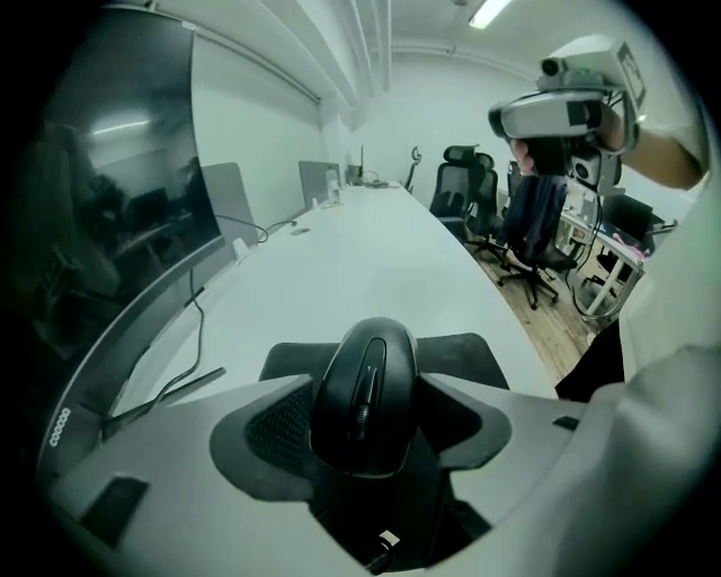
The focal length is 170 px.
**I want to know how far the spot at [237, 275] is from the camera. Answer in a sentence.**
I'd say 345 mm.

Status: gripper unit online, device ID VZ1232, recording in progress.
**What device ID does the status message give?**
The device ID is VZ1232.

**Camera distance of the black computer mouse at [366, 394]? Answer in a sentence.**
I'd estimate 90 mm.

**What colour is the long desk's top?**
White.

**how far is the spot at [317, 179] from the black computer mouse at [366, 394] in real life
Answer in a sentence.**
That's roughly 1082 mm.

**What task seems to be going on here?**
A gripper seems to be picking up or placing a computer mouse at a desk.

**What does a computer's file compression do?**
It makes files take up less storage space by encoding their data more efficiently.

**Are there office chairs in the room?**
Yes, there are.

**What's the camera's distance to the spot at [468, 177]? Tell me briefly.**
About 1020 mm.

